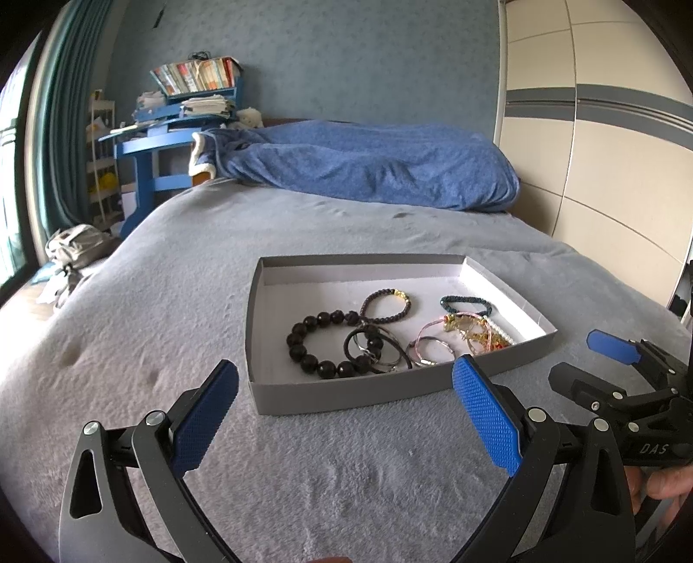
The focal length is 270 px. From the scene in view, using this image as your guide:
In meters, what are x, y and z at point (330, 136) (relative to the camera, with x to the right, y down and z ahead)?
(-0.072, -0.683, 1.085)

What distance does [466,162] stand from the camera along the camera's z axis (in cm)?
94.9

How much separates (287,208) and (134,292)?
0.469 metres

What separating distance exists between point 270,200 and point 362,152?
49.1cm

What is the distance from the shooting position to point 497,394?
0.077m

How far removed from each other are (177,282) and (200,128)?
122.1 centimetres

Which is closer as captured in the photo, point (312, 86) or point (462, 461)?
point (462, 461)

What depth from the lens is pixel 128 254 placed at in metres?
0.335

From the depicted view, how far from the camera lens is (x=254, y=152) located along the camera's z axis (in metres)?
0.903

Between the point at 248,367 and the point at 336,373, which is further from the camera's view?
the point at 336,373

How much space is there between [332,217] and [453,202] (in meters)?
0.593

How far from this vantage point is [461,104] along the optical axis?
59.60 inches

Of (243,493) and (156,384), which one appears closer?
(243,493)

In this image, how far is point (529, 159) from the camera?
1.368 meters

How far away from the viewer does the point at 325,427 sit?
160 millimetres

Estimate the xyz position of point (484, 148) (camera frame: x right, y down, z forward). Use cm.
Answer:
(61.7, -61.2, 96.0)

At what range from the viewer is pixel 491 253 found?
0.530m
